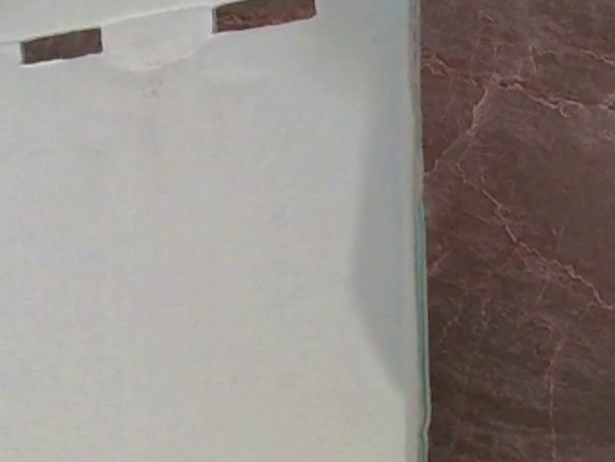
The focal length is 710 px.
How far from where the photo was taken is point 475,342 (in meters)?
0.166

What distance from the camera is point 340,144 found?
0.475 feet

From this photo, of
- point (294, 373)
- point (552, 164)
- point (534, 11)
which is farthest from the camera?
point (534, 11)

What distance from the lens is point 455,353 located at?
0.165 meters

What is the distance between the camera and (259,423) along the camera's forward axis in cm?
12.8

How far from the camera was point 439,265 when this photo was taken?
17.5 cm

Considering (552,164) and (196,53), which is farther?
(552,164)

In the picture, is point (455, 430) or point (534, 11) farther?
point (534, 11)

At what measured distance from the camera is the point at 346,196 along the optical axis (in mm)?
141

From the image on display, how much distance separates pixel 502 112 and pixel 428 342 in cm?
7.0

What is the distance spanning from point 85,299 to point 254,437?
42 millimetres

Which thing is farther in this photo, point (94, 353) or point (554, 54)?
point (554, 54)

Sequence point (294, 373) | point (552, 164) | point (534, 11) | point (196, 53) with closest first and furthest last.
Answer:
1. point (294, 373)
2. point (196, 53)
3. point (552, 164)
4. point (534, 11)

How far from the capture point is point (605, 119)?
0.616ft

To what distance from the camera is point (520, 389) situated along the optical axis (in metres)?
0.160

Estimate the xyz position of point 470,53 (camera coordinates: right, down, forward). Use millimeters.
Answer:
(47, -51, 201)

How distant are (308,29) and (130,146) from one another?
0.044 m

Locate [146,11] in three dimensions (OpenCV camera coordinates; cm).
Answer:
(-3.3, -4.6, 15.8)

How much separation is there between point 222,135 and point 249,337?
1.64 inches

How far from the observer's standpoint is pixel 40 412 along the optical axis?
0.137 m

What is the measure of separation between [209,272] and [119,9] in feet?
0.206

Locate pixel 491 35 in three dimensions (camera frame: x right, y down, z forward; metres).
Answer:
(0.054, -0.057, 0.203)

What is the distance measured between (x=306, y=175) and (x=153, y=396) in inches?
2.00
